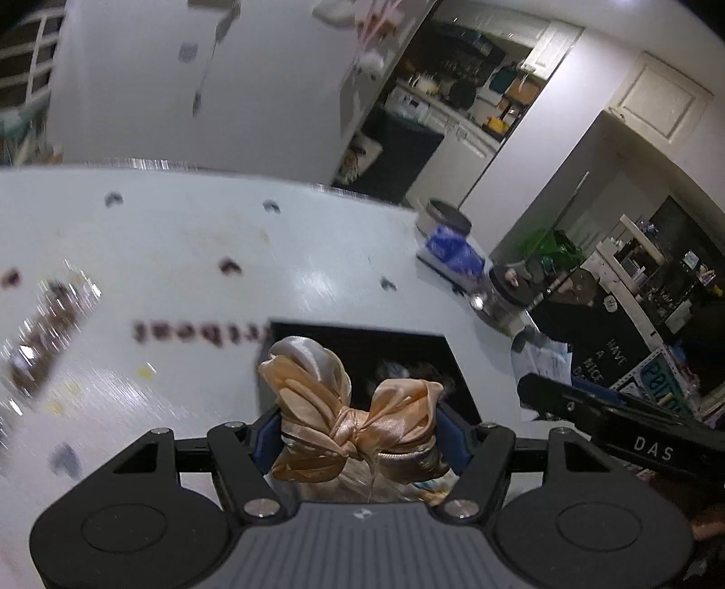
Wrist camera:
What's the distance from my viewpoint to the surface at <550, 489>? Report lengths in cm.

Estimated at 6 cm.

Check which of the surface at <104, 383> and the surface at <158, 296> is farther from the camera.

That's the surface at <158, 296>.

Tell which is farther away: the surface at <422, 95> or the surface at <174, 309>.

The surface at <422, 95> is deeper.

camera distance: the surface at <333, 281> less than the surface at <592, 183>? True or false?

True

